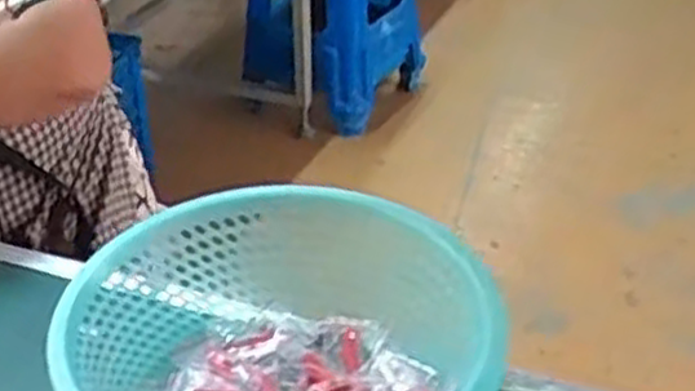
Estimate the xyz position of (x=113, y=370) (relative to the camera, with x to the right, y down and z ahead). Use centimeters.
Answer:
(-16.4, 12.3, 63.7)

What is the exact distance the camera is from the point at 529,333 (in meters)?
1.921

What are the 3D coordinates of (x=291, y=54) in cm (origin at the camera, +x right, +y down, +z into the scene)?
(-15.1, -36.6, 250.2)

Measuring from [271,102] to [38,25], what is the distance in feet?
5.949

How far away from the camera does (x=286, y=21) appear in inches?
96.61

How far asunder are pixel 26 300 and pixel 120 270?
17.9 cm

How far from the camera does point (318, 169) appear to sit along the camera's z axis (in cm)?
265.5

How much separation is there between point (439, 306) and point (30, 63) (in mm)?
412

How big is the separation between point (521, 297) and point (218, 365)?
137.8 centimetres

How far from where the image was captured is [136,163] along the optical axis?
43.72 inches

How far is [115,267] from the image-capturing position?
65.0 cm

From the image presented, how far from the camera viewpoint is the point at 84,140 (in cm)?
104.3

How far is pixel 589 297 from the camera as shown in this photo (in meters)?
1.989

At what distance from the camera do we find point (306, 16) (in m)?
2.419

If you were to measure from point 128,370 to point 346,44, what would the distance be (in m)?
1.891

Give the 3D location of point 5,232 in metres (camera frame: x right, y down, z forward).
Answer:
(-0.371, 0.039, 0.984)

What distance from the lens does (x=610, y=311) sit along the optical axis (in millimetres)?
1979
